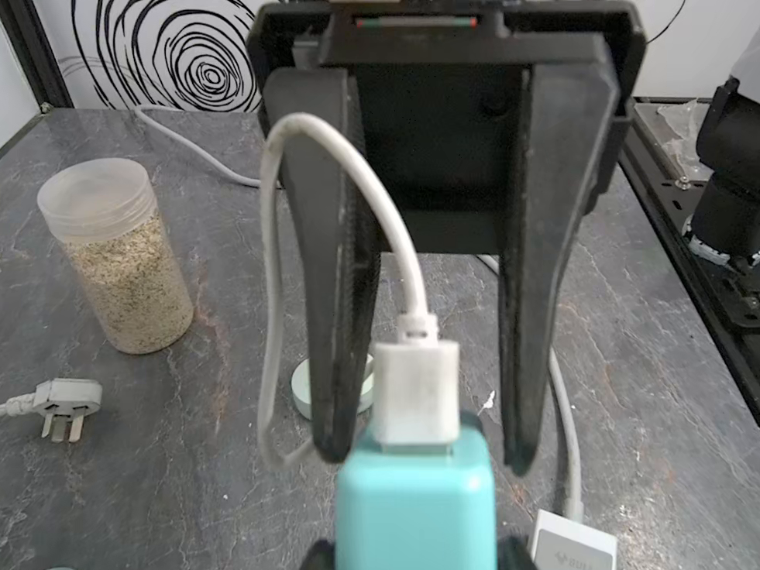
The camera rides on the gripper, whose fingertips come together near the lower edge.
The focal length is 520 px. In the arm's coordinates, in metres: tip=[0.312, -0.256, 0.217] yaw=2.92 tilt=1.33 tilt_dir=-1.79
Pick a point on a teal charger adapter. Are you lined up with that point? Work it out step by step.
Teal charger adapter: at (416, 561)
Going straight down, the gripper lands at: (416, 552)
Offset right in the image: about 0.000 m
Offset up in the image: about -0.007 m
Image right, in the arm's axes = (cos(yaw), sin(yaw)) = (cos(2.92), sin(2.92)) = (-0.976, 0.220)
Image up, in the arm's axes = (-sin(yaw), cos(yaw)) = (-0.220, -0.976)
Move = offset right * image right + offset up * image up = 0.000 * (-0.976, 0.220) + (-0.007) * (-0.220, -0.976) = (0.002, 0.007) m
Target = tip + move = (0.312, -0.256) + (0.002, 0.007) = (0.314, -0.249) m
Length of the move = sqrt(0.002^2 + 0.007^2) = 0.007 m
Lined up (within 0.02 m)? 0.007 < 0.02, so yes
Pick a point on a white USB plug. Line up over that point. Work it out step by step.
White USB plug: at (416, 393)
Going straight down, the gripper lands at: (416, 552)
Offset right in the image: about -0.001 m
Offset up in the image: about 0.012 m
Image right, in the arm's axes = (cos(yaw), sin(yaw)) = (cos(2.92), sin(2.92)) = (-0.976, 0.220)
Image up, in the arm's axes = (-sin(yaw), cos(yaw)) = (-0.220, -0.976)
Move = offset right * image right + offset up * image up = -0.001 * (-0.976, 0.220) + 0.012 * (-0.220, -0.976) = (-0.002, -0.012) m
Target = tip + move = (0.312, -0.256) + (-0.002, -0.012) = (0.310, -0.268) m
Length of the move = sqrt((-0.002)^2 + (-0.012)^2) = 0.012 m
Already lined up (within 0.02 m)? 0.012 < 0.02, so yes
